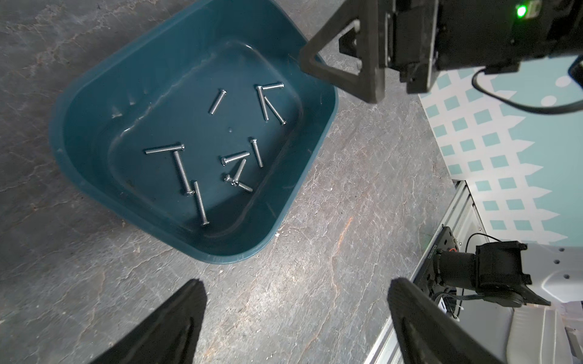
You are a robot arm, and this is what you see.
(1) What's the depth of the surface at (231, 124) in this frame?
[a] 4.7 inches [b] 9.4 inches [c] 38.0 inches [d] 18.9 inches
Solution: b
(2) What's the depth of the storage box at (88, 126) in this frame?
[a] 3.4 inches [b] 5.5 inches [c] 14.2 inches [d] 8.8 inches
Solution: b
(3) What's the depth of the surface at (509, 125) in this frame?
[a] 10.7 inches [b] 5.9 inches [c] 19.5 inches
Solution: c
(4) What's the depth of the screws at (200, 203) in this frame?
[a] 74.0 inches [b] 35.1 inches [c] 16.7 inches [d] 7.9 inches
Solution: d
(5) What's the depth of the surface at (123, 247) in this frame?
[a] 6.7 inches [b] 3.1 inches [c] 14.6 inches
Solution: a
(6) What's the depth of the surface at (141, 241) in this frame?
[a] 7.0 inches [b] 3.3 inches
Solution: a
